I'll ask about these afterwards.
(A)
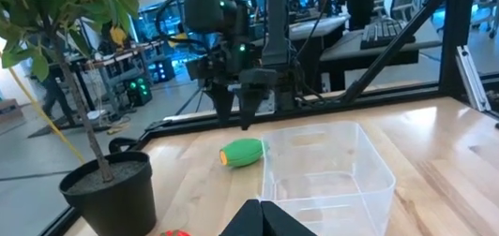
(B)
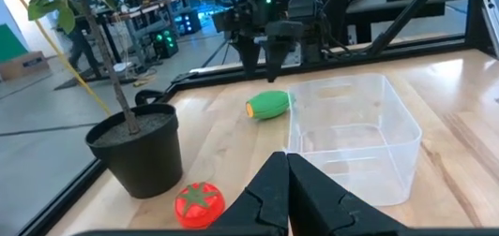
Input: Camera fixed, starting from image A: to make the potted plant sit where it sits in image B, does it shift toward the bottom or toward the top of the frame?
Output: toward the top
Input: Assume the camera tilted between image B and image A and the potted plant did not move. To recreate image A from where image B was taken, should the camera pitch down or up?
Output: up
